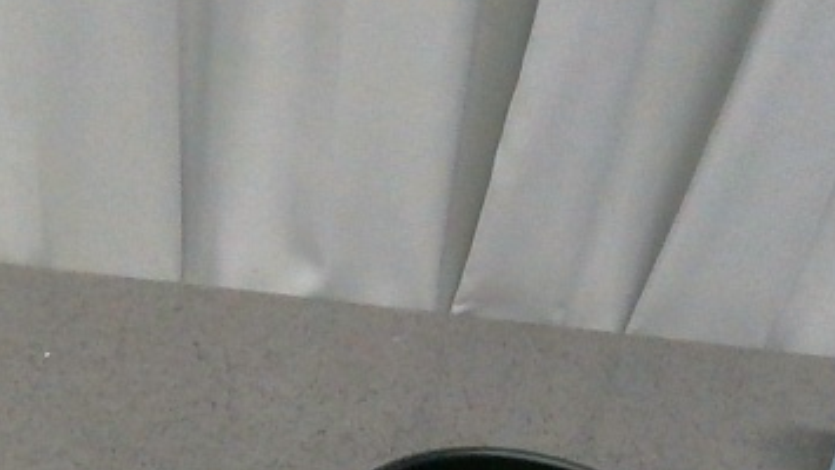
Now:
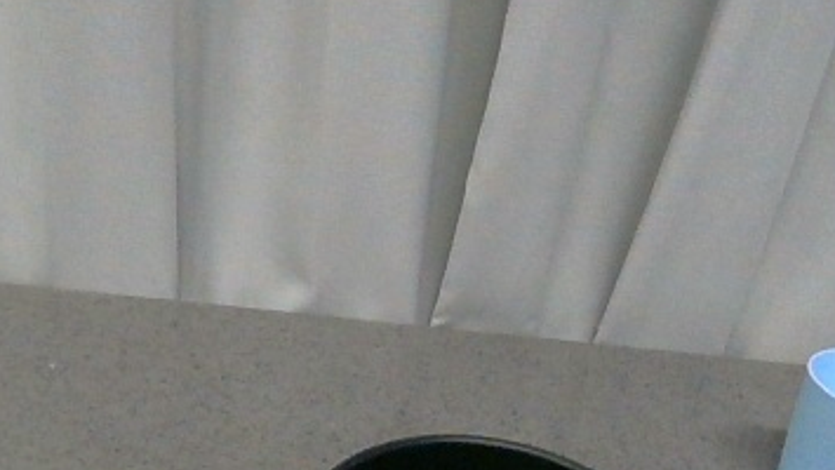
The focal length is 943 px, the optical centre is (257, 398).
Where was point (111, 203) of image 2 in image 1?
[110, 179]
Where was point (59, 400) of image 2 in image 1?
[53, 393]
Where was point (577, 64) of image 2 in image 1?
[619, 32]
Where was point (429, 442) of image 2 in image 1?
[456, 456]
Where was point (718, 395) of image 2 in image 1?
[759, 393]
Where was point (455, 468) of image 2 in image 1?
out of view
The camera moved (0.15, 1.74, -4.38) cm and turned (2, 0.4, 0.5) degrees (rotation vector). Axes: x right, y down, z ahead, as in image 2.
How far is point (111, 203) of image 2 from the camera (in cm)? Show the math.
Match in image 1: (110, 179)
Lens distortion: small
Without the rotation = (110, 179) rotated by (-2, -0.4, -0.5) degrees = (103, 215)
Parallax in y = 215 - 203 = 12 px
Pixels from centre = 215 - 398 = -183 px
Depth = (focal length * move down - pixels from centre * move ahead) / parallax = (943 * 1.74 - (-183) * (-4.38)) / 12 = (1640.82 - 801.54) / 12 = 839.28 / 12 = 69.9 cm
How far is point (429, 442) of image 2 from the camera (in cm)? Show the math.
Match in image 1: (456, 456)
Lens distortion: small
Without the rotation = (456, 456) rotated by (-2, -0.4, -0.5) degrees = (450, 487)
Parallax in y = 487 - 442 = 45 px
Pixels from centre = 487 - 398 = 89 px
Depth = (focal length * move down - pixels from centre * move ahead) / parallax = (943 * 1.74 - 89 * (-4.38)) / 45 = (1640.82 - (-389.82)) / 45 = 2030.64 / 45 = 45.1 cm
